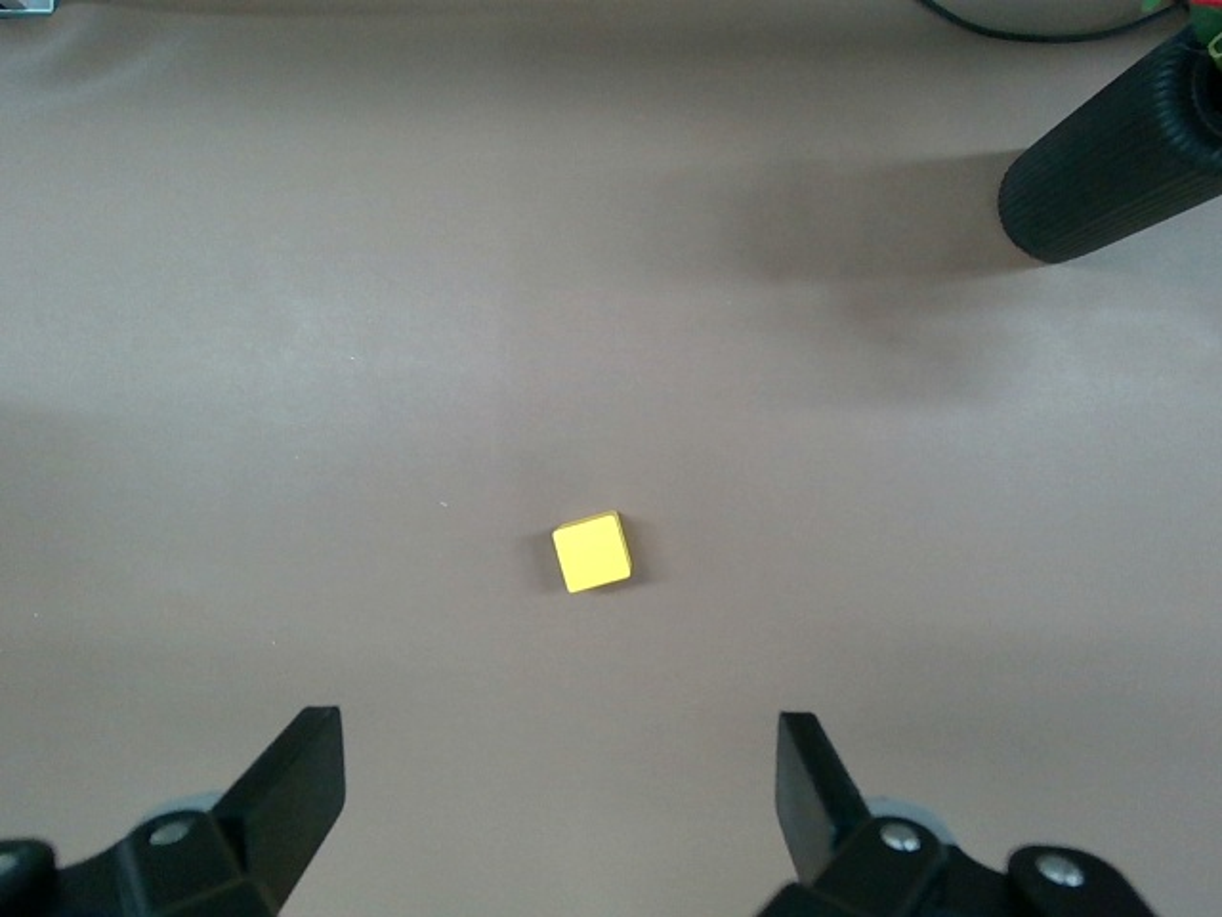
**To grasp the yellow block, what opening width is needed?
A. 51 mm
B. 35 mm**
A. 51 mm

**Give me the range from the camera to the yellow block.
A. 561 mm
B. 336 mm**
A. 561 mm

